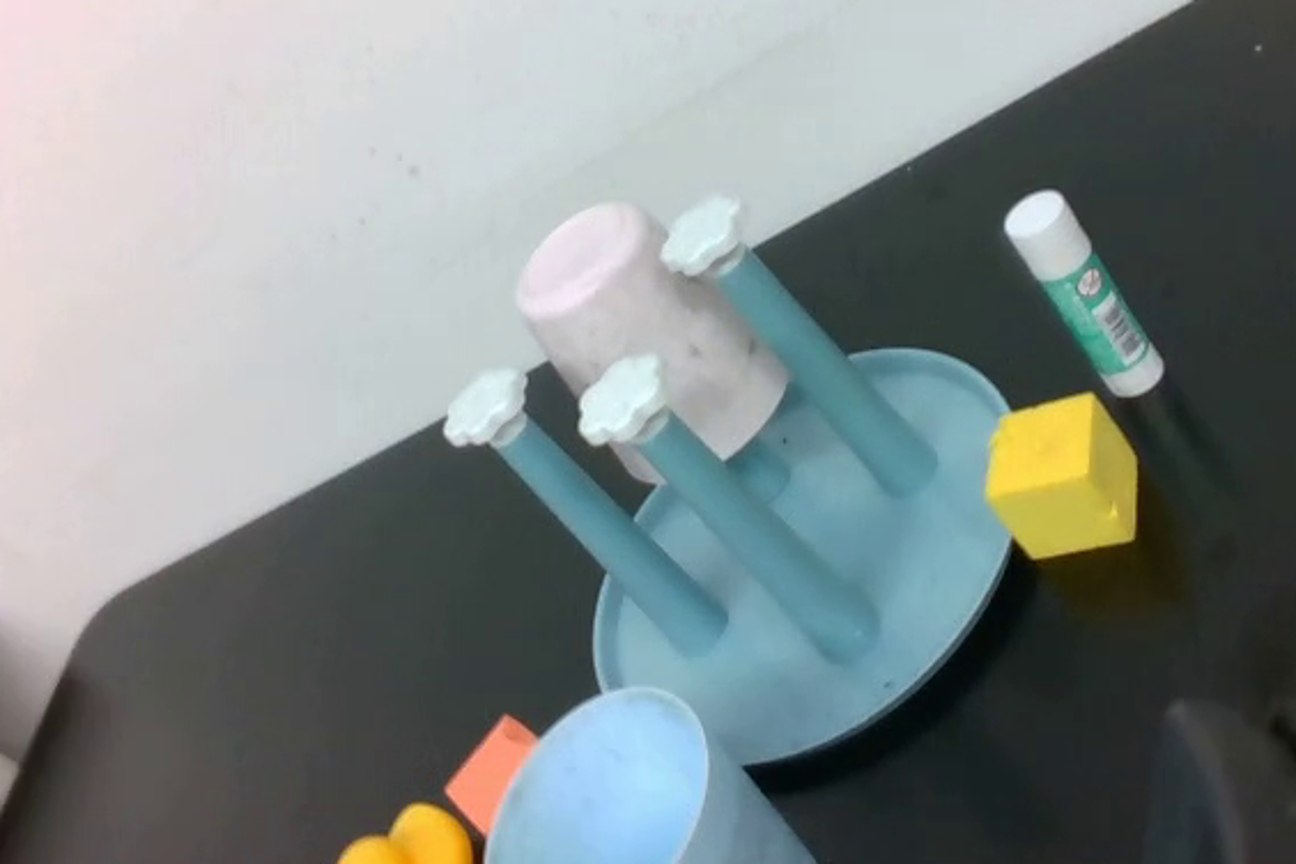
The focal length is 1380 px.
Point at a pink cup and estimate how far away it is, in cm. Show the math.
Location: (600, 302)
Opposite edges: (550, 237), (741, 446)
Size in pixels = sqrt((741 - 550)**2 + (446 - 237)**2) = 283 px
Physical size ~ 9.4 cm
Distance = focal length * physical size / size in pixels = 1380 * 9.4 / 283 = 45.8 cm
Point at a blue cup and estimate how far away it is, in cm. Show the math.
Location: (637, 842)
Opposite edges: (497, 819), (782, 819)
Size in pixels = 782 - 497 = 285 px
Physical size ~ 7.6 cm
Distance = focal length * physical size / size in pixels = 1380 * 7.6 / 285 = 36.8 cm
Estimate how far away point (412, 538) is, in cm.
63.8
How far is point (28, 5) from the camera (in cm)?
56.5
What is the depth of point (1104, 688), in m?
0.37
